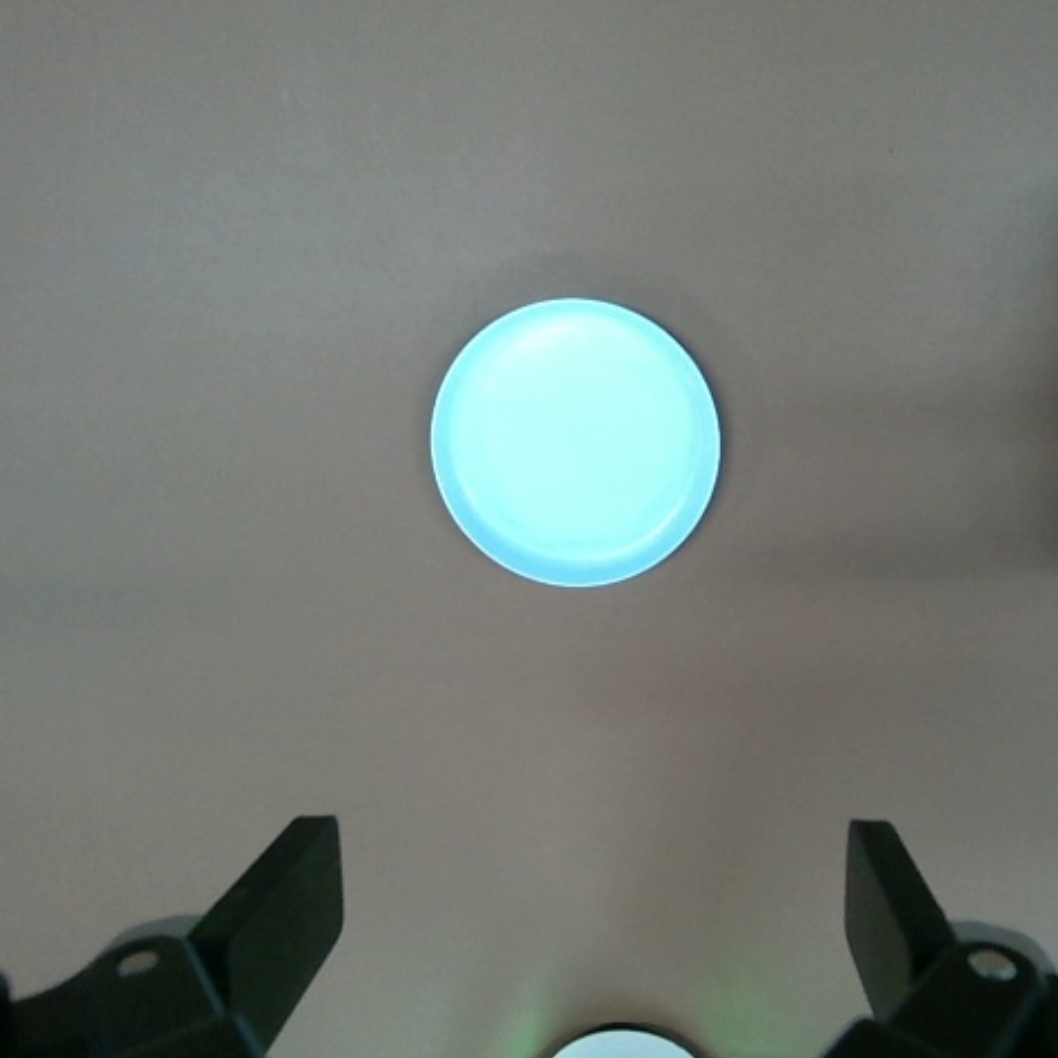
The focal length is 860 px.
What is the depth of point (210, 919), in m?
0.118
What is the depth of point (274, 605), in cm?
60.4
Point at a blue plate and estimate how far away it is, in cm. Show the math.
Pixel: (574, 416)
Edges: (432, 442), (719, 442)
Size in the image = 719 − 432 = 287 px
Actual size ≈ 18.5 cm
Depth = focal length × actual size ÷ size in the image = 860 × 18.5 ÷ 287 = 55.4 cm
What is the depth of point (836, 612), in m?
0.595
